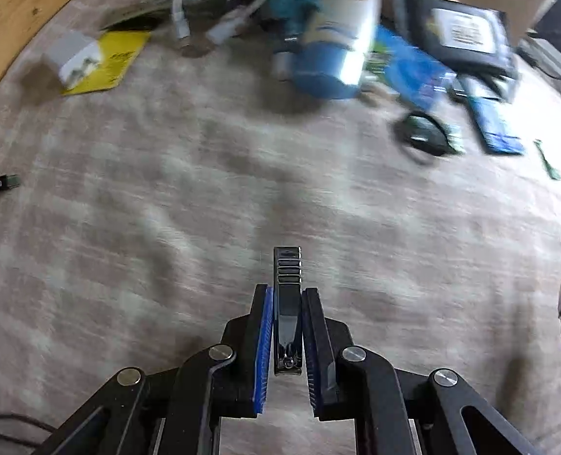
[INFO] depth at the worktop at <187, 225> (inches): 8
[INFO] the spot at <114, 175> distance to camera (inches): 8
